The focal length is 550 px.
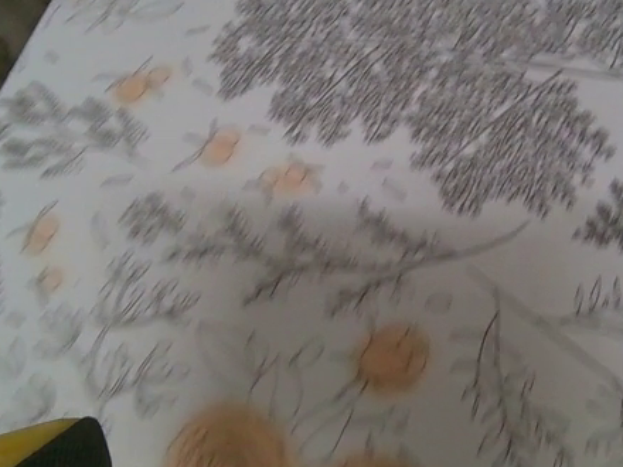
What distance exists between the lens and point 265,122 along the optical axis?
0.637ft

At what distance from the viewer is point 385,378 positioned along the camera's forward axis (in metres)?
0.153

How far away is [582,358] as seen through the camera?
0.462ft

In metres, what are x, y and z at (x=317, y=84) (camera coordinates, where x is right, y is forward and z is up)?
(0.003, 0.194, 0.052)

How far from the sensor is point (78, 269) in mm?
191

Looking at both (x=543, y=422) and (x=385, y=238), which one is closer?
(x=543, y=422)

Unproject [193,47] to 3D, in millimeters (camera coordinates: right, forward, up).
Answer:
(-45, 215, 71)

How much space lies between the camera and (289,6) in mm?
211

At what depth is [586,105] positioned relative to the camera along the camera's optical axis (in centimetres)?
16.6

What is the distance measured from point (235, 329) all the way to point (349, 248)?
0.138 ft

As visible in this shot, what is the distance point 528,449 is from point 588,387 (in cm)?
2.3

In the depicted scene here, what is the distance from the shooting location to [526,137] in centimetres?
16.8

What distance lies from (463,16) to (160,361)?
15.3 cm

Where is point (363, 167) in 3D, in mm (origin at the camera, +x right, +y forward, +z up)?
(17, 178, 21)

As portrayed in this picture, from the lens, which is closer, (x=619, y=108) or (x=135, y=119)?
(x=619, y=108)

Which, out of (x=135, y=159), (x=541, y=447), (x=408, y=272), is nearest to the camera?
(x=541, y=447)

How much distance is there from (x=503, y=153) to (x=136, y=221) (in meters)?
0.123

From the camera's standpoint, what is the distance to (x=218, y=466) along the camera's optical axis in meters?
0.156

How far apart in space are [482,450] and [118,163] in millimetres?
153

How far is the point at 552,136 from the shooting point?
0.165 metres

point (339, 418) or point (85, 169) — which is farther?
point (85, 169)

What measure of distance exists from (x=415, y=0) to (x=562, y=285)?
0.115 meters

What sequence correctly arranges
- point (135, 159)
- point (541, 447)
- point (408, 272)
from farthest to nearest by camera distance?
point (135, 159), point (408, 272), point (541, 447)
